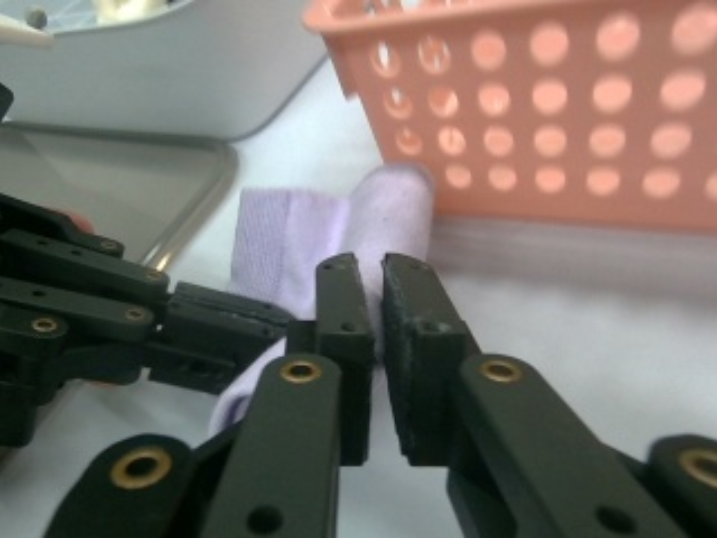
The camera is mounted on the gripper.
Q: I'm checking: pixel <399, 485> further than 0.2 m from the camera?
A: No.
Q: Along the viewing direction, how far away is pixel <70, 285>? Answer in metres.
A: About 0.146 m.
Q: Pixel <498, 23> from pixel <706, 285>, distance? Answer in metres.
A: Around 0.096 m, point to point.
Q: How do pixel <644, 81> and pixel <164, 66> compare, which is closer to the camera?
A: Pixel <644, 81> sits closer.
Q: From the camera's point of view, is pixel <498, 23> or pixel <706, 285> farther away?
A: My answer is pixel <706, 285>.
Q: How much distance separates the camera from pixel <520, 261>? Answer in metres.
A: Pixel <520, 261> sits about 0.170 m away.
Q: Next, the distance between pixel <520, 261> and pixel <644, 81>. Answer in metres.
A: Close to 0.065 m.
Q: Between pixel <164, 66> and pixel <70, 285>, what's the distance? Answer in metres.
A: 0.145 m or so.
